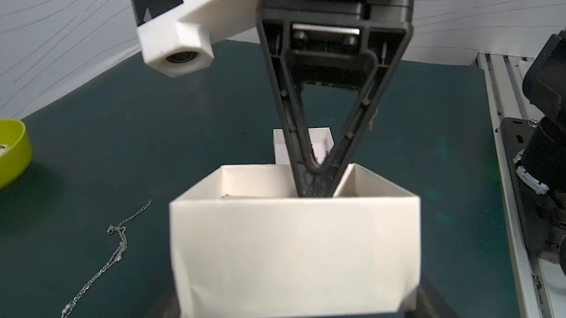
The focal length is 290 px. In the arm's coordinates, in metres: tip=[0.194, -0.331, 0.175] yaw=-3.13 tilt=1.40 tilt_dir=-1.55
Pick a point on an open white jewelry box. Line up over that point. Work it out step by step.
Open white jewelry box: pixel (294, 255)
Going straight down, the gripper lands at: (294, 292)
Error right in the picture ≈ 0.002 m
Error up in the picture ≈ -0.005 m, after correcting for the viewing angle (in raw pixels, the point is above the landing spot)
Picture right, in the arm's axes = (cos(yaw), sin(yaw)) = (cos(-3.13), sin(-3.13)) = (-1.000, -0.012)
Picture up, in the arm's axes = (-sin(yaw), cos(yaw)) = (0.012, -1.000)
Move = error right * picture right + error up * picture up = 0.002 * (-1.000, -0.012) + (-0.005) * (0.012, -1.000) = (-0.002, 0.005) m
Target = tip + move = (0.194, -0.331) + (-0.002, 0.005) = (0.192, -0.326) m
Distance to move = sqrt((-0.002)^2 + 0.005^2) = 0.005 m
Lined up already (within 0.02 m)? 0.005 < 0.02, so yes
